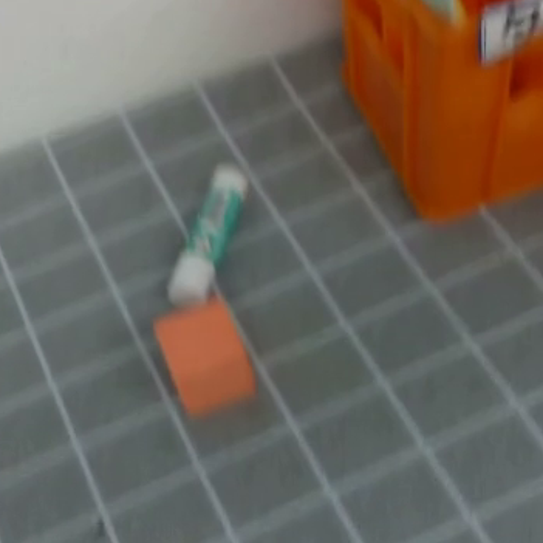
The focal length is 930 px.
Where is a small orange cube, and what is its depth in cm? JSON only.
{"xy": [206, 358], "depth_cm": 43.7}
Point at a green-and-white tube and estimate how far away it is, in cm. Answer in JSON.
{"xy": [217, 218], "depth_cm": 50.9}
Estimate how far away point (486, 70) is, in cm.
42.4
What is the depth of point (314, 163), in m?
0.55
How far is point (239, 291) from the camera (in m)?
0.50
